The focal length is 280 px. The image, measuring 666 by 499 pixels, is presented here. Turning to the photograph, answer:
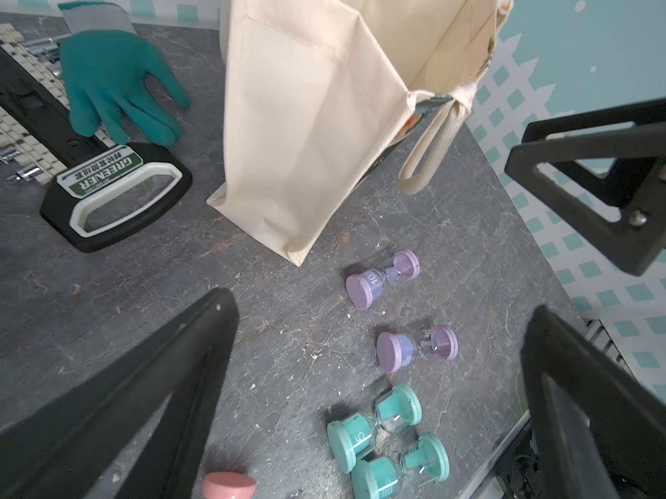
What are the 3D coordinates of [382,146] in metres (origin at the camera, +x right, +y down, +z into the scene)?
(0.031, -0.059, 0.168)

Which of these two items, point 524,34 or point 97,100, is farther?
point 524,34

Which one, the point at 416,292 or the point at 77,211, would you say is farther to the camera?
the point at 416,292

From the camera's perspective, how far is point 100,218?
298 millimetres

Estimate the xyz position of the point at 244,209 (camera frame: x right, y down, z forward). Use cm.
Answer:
(-9.6, -4.2, 31.0)

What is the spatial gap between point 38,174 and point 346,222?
0.338 m

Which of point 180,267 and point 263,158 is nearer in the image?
point 263,158

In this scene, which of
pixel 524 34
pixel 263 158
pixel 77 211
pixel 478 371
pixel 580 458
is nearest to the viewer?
pixel 580 458

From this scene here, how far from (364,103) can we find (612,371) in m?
0.153

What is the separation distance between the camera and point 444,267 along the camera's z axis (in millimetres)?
473

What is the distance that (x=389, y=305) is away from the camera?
1.354 ft

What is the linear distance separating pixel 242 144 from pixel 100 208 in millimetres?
187

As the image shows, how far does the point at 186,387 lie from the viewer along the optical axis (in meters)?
0.081

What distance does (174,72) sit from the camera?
390mm

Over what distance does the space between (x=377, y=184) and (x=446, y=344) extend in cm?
24.8

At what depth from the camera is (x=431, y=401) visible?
14.84 inches

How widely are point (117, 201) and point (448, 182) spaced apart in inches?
20.26

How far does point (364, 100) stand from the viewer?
161mm

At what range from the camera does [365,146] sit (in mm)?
179

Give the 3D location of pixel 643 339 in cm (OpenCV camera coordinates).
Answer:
(59.2, 16.1, 51.1)

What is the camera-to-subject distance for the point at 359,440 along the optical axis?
11.68 inches

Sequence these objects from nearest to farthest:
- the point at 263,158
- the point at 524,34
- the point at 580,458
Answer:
the point at 580,458 < the point at 263,158 < the point at 524,34

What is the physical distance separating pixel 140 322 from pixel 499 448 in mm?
473
